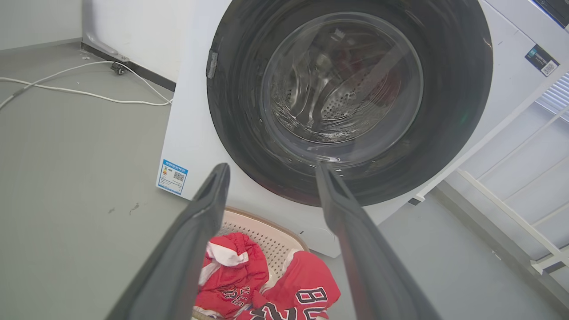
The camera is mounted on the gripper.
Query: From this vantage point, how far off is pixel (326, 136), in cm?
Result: Pixel (326, 136) sits about 51.7 cm away.
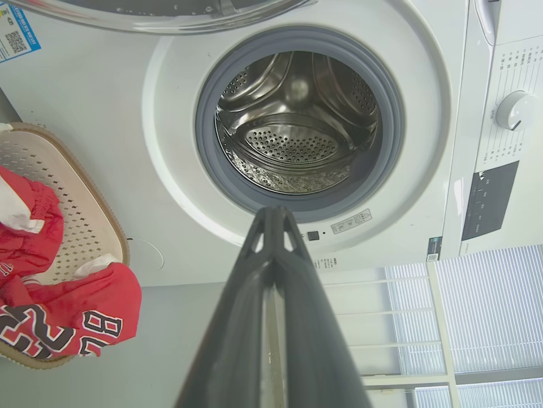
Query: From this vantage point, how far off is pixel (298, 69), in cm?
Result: Pixel (298, 69) sits about 41.8 cm away.
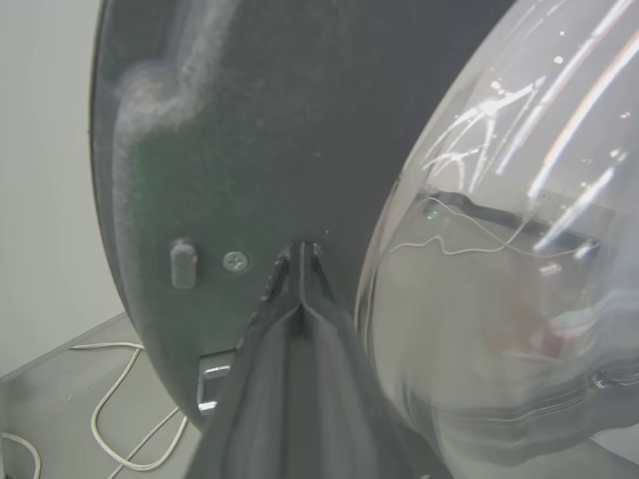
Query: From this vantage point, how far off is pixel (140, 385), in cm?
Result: Pixel (140, 385) sits about 65.9 cm away.
